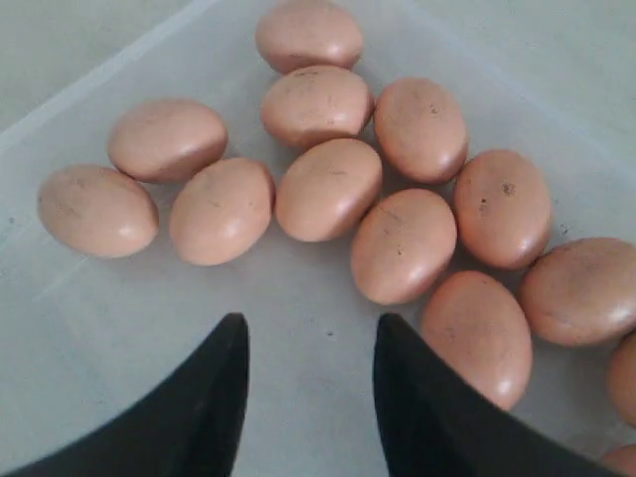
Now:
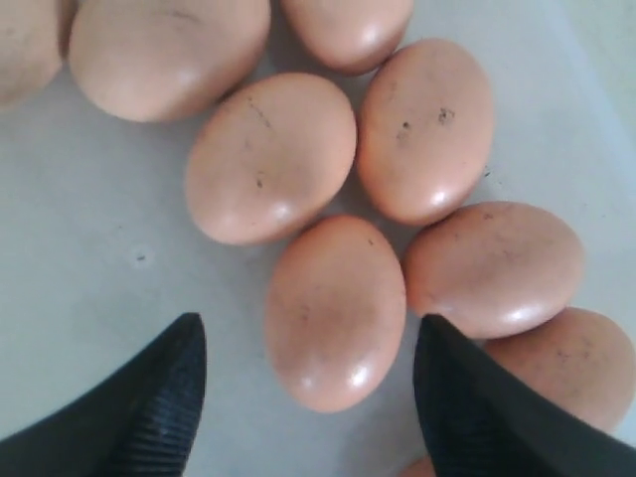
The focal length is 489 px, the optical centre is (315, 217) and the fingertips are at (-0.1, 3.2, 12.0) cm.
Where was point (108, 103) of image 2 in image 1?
[300, 232]
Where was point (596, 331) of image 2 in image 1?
out of view
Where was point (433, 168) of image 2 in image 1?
[512, 224]
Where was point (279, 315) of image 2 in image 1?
[434, 340]
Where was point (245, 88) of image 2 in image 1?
[376, 205]
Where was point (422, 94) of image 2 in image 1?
[488, 180]
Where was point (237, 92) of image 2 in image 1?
[372, 209]
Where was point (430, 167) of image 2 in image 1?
[509, 222]
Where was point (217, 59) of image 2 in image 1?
[358, 192]
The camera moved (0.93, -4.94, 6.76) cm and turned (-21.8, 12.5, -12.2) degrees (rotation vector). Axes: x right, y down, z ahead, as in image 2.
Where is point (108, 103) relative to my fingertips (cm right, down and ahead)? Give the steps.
Match in image 1: (300, 232)
Lens distortion: small
With the camera's turn undone = (300, 232) rotated by (21.8, -12.5, 12.2) degrees = (204, 20)
Disparity in x = 204 - 108 = 96 px
Pixels from centre = 204 - 315 = -111 px
Depth = (focal length * move right - pixels from centre * move ahead) / disparity = (489 * 0.93 - (-111) * 6.76) / 96 = (454.77 - (-750.36)) / 96 = 1205.13 / 96 = 12.6 cm
Right of the camera = (x - centre x) * depth / focal length = (108 - 315) * 12.6 / 489 = -5.3 cm
Down from the camera = (y - centre y) * depth / focal length = (103 - 217) * 12.6 / 489 = -2.9 cm
Offset = (right, down, depth) - fingertips = (-5.3, -2.9, 12.6) - (-0.1, 3.2, 12.0) = (-5.2, -6.1, 0.6) cm
Between the fingers? no
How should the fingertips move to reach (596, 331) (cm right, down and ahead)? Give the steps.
Match in image 1: out of view, so can't triangulate
Estimated depth ~ 14.8 cm
Right of the camera = (x - centre x) * depth / focal length = (596 - 315) * 14.8 / 489 = 8.5 cm
Down from the camera = (y - centre y) * depth / focal length = (331 - 217) * 14.8 / 489 = 3.5 cm
Offset = (right, down, depth) - fingertips = (8.5, 3.5, 14.8) - (-0.1, 3.2, 12.0) = (8.6, 0.3, 2.8) cm
Between the fingers? no
